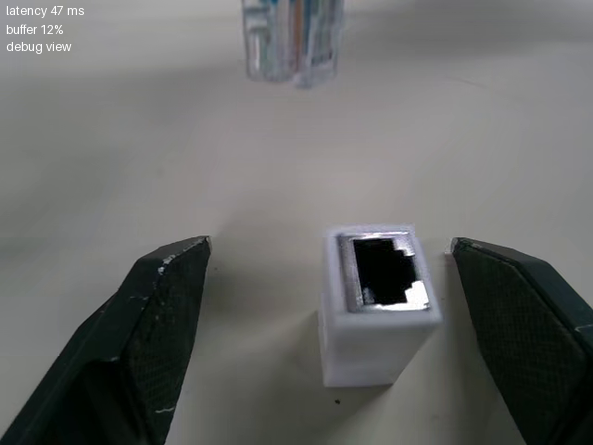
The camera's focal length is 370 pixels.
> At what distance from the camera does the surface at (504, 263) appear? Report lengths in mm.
Approx. 76 mm
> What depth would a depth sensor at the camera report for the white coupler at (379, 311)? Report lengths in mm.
Approx. 69 mm
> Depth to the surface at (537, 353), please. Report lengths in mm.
Approx. 66 mm
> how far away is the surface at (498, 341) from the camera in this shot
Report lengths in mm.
Approx. 79 mm
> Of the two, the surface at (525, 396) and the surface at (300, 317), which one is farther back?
The surface at (300, 317)
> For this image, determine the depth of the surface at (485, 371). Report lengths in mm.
Approx. 87 mm
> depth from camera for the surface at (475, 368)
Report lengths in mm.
Approx. 87 mm
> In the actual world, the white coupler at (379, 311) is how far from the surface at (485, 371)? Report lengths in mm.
Approx. 40 mm
